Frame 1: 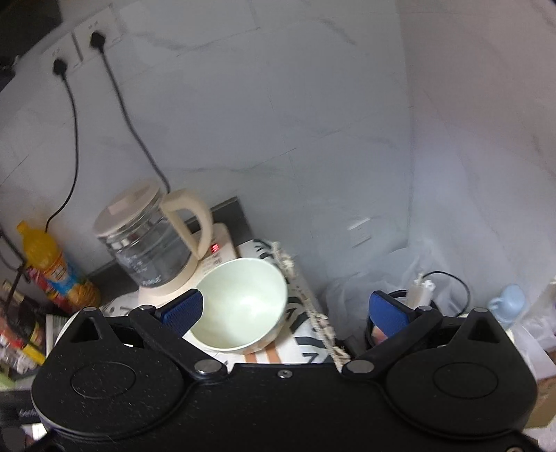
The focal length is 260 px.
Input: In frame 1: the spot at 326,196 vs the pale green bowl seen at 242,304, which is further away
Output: Checking the spot at 326,196 against the pale green bowl seen at 242,304, the farther from the camera turns out to be the spot at 326,196.
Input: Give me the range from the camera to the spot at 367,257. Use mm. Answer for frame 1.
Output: In camera coordinates, the spot at 367,257 has a depth of 915 millimetres.
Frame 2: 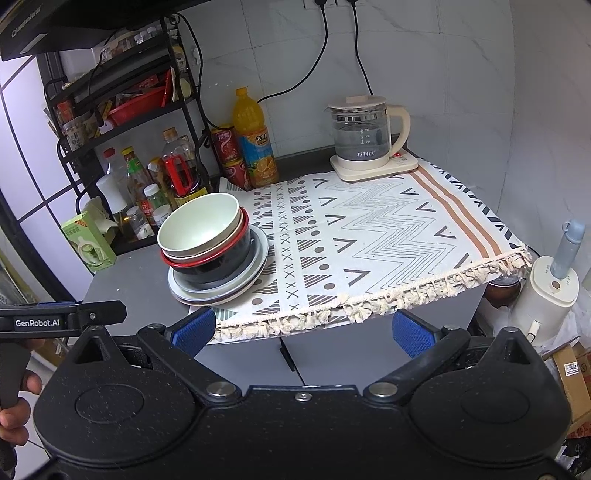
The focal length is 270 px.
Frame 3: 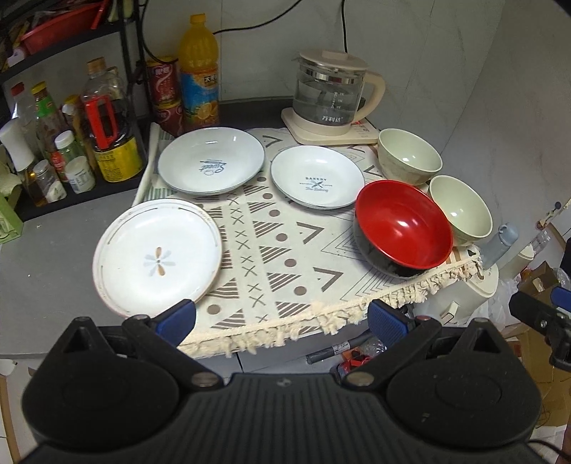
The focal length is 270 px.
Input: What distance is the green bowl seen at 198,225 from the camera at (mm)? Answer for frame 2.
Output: The camera sees the green bowl seen at 198,225 at a depth of 483 millimetres.
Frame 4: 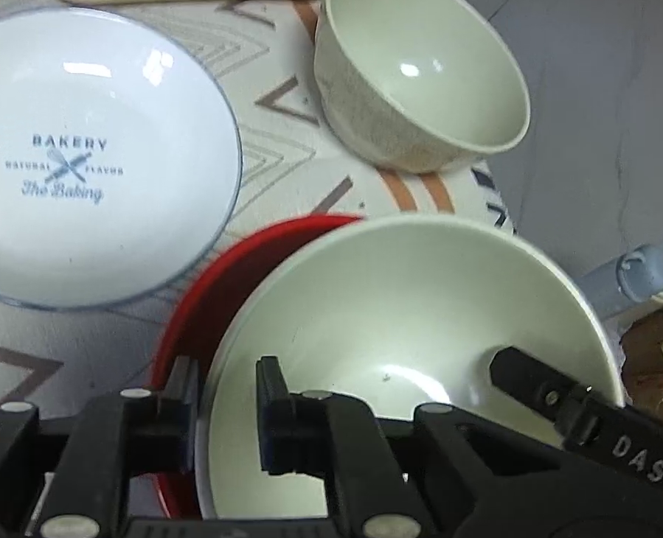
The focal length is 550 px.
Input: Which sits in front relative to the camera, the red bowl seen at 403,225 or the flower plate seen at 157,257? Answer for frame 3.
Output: Between the red bowl seen at 403,225 and the flower plate seen at 157,257, the one closer to the camera is the flower plate.
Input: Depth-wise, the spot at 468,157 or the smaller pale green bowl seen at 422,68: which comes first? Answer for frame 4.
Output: Measured from the camera, the closer of the spot at 468,157 and the smaller pale green bowl seen at 422,68 is the spot at 468,157.
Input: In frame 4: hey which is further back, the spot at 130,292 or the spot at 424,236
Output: Seen from the camera, of the spot at 130,292 and the spot at 424,236 the further one is the spot at 130,292.
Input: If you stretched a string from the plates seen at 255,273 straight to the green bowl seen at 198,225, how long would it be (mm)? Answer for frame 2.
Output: Going straight from the plates seen at 255,273 to the green bowl seen at 198,225 covers 153 millimetres.
